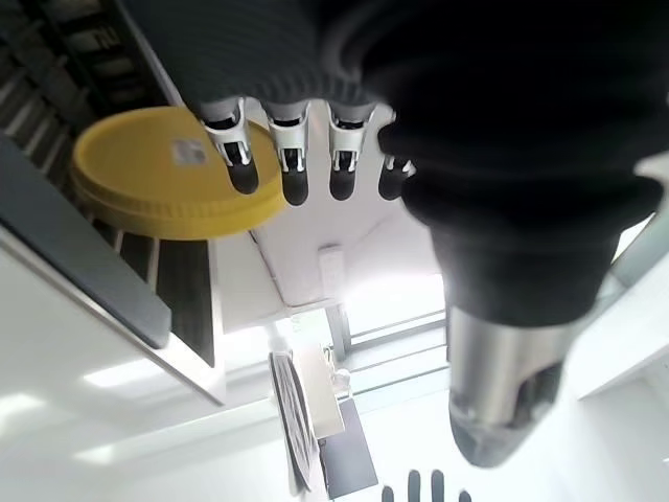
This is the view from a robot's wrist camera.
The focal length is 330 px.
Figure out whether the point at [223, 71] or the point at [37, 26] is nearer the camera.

the point at [223, 71]

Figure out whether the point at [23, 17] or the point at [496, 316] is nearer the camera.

the point at [496, 316]

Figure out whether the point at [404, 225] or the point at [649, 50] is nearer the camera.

the point at [649, 50]

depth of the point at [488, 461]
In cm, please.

9 cm

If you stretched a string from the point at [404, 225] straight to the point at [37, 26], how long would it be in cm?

77 cm

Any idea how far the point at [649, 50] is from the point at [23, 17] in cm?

45 cm

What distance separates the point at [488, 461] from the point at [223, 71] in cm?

12 cm

